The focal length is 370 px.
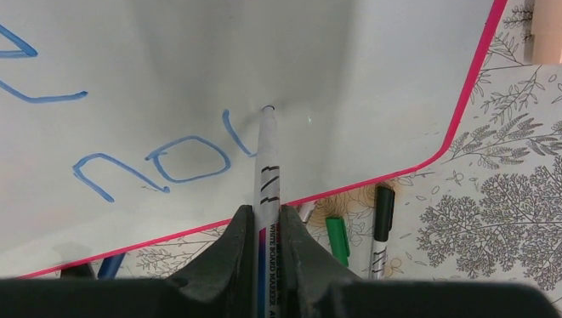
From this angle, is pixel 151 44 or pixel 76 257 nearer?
pixel 151 44

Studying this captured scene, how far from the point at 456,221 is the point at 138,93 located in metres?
0.249

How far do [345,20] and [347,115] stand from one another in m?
0.054

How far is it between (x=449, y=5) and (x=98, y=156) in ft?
0.545

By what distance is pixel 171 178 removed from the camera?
201mm

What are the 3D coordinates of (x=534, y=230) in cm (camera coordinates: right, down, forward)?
(19.7, 5.6, 28.8)

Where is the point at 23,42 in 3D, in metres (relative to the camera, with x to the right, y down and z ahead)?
(-0.086, -0.039, 0.120)

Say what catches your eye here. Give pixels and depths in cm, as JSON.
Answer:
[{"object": "marker", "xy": [268, 165], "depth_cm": 13.7}]

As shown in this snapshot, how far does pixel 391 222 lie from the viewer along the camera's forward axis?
28.0cm

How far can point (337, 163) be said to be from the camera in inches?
8.52

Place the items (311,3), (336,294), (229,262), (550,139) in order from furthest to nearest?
(550,139), (311,3), (229,262), (336,294)

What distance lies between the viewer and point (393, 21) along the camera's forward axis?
0.461 feet

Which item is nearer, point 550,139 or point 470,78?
point 470,78

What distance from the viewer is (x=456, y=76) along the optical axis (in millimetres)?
177

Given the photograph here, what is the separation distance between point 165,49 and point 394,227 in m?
0.221

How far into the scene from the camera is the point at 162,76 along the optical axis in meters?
0.143

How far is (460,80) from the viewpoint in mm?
179

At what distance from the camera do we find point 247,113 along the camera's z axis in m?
0.169
